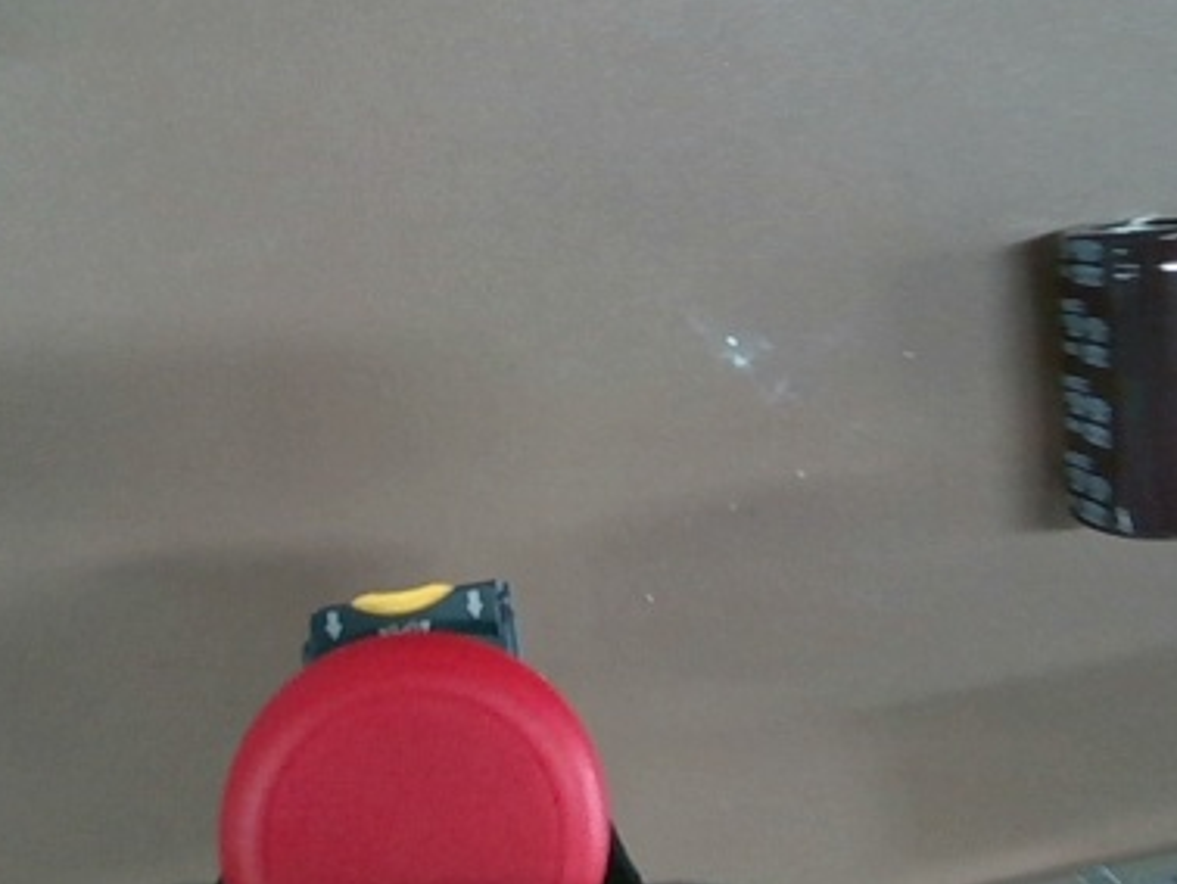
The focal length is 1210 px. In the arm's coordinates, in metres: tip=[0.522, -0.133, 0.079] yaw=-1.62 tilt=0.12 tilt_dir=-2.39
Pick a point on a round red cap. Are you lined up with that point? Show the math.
Round red cap: pixel (415, 829)
Where the gripper would land: (428, 614)
Error right in the image ≈ -0.002 m
Error up in the image ≈ 0.026 m, ignoring height (the point only appears below the landing spot because of the viewpoint)
Image right, in the arm's axes = (cos(yaw), sin(yaw)) = (cos(-1.62), sin(-1.62)) = (-0.049, -0.999)
Image up, in the arm's axes = (-sin(yaw), cos(yaw)) = (0.999, -0.049)
Move = error right × image right + error up × image up = -0.002 × (-0.049, -0.999) + 0.026 × (0.999, -0.049) = (0.026, 0.001) m
Goal = tip + move = (0.522, -0.133) + (0.026, 0.001) = (0.548, -0.132) m
Distance to move = √(0.026² + 0.001²) = 0.026 m
Lined up (within 0.02 m)? 0.026 ≥ 0.02, so no
